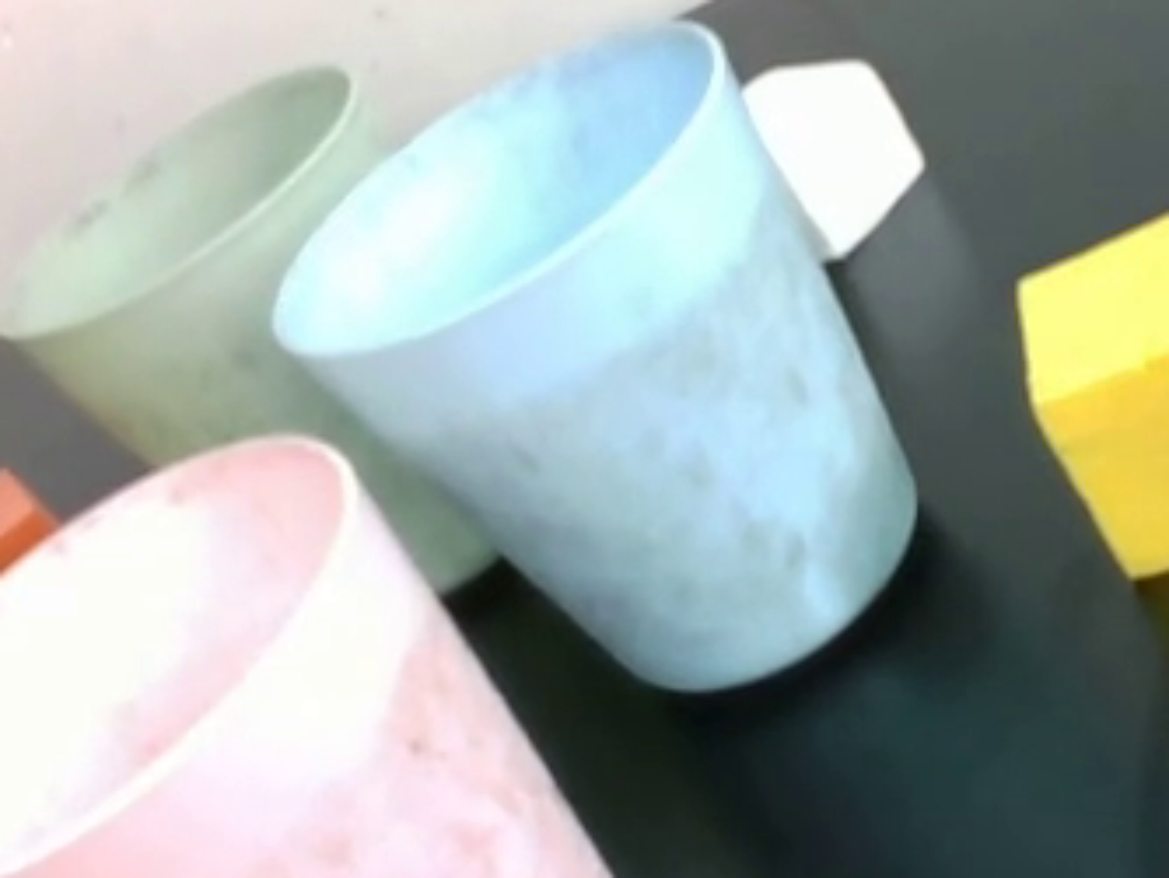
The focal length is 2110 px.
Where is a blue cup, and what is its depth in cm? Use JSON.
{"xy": [621, 383], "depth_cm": 30.0}
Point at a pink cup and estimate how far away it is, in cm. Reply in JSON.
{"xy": [257, 799], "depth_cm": 24.1}
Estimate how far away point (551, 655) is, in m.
0.363
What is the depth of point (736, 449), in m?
0.314
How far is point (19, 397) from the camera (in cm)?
61.4
